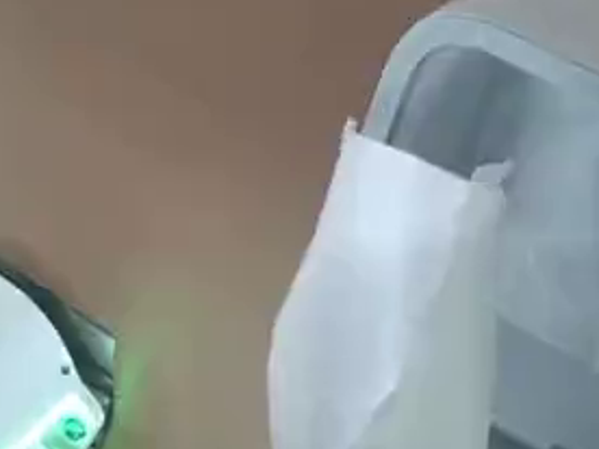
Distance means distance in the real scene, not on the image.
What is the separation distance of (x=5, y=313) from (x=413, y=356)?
1.457ft

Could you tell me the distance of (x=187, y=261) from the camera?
0.486m

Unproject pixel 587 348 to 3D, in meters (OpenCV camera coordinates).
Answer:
(0.123, 0.053, 0.352)

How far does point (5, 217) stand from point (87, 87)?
13.2 cm

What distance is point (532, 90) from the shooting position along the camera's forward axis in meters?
0.337

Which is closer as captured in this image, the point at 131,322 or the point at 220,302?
the point at 220,302

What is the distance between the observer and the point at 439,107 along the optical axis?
28.0 cm

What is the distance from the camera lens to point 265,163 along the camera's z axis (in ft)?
1.404

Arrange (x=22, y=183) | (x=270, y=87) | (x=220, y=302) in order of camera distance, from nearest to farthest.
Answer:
(x=270, y=87), (x=220, y=302), (x=22, y=183)

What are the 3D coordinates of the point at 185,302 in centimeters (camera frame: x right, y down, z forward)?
(-6.7, 4.7, 50.2)

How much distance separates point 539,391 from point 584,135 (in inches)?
4.12

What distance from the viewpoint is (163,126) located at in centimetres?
45.0

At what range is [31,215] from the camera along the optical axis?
53.4 centimetres

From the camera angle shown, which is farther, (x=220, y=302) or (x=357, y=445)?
(x=220, y=302)

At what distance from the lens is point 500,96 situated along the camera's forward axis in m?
0.341

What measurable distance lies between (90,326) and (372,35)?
0.292m

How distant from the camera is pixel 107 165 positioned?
1.580ft

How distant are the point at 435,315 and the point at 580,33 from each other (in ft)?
0.419

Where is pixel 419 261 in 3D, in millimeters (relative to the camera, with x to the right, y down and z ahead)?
(22, 7, 153)

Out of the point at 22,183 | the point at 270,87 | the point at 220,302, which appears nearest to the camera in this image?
the point at 270,87

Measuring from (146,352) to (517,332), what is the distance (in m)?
0.266

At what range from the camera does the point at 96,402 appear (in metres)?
0.564

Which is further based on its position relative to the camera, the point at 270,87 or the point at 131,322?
the point at 131,322
